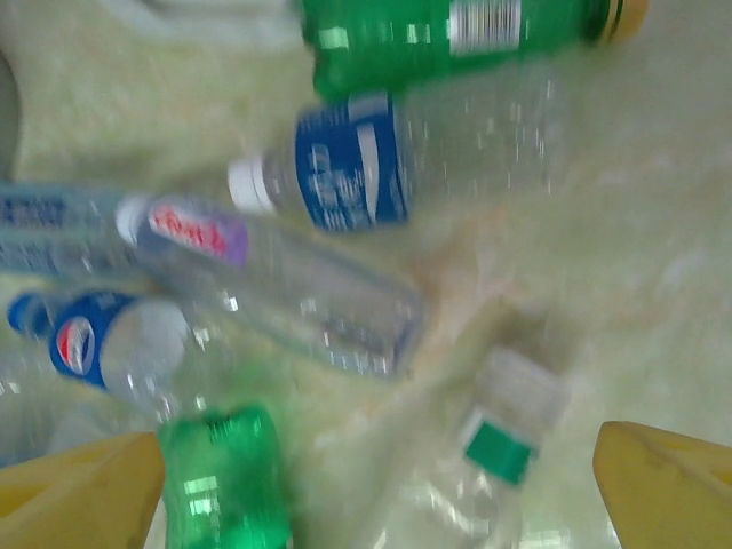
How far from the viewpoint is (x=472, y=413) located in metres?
0.20

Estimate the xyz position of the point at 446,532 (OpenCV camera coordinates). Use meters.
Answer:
(0.039, 0.131, 0.225)

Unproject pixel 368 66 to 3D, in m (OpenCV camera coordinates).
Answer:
(0.000, -0.098, 0.208)

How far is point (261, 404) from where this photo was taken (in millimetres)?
261

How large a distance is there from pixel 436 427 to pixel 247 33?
0.779 ft

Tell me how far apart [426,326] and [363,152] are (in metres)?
0.10

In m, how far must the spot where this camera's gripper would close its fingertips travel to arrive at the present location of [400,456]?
0.15

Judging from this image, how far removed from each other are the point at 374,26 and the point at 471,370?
0.563 ft

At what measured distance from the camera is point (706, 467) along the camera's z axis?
0.07m

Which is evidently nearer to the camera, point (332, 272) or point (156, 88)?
point (332, 272)

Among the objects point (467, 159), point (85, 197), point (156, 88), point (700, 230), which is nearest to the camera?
point (467, 159)

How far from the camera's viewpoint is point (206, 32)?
25.4cm

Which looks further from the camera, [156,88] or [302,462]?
[156,88]

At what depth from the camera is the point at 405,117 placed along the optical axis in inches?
7.59

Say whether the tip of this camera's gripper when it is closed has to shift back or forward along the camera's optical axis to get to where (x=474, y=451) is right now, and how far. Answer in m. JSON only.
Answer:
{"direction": "forward", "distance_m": 0.093}

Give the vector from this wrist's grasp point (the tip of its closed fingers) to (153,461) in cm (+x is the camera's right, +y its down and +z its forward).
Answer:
(-4.7, 0.2, -0.1)

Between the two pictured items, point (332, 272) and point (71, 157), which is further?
point (71, 157)

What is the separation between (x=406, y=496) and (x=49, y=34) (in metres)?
0.42

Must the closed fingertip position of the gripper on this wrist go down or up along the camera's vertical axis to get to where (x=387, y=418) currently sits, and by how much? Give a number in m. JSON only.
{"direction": "down", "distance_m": 0.040}

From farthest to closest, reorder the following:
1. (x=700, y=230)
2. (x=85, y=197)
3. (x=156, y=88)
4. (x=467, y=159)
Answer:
1. (x=156, y=88)
2. (x=85, y=197)
3. (x=700, y=230)
4. (x=467, y=159)

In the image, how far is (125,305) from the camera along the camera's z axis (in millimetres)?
234

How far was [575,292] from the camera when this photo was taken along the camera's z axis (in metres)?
0.22

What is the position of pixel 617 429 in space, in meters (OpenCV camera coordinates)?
(0.048, 0.030, 0.085)

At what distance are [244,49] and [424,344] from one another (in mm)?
225

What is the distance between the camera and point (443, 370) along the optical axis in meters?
0.23

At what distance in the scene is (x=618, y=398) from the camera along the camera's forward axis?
0.692 ft

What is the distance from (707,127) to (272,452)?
27.0 centimetres
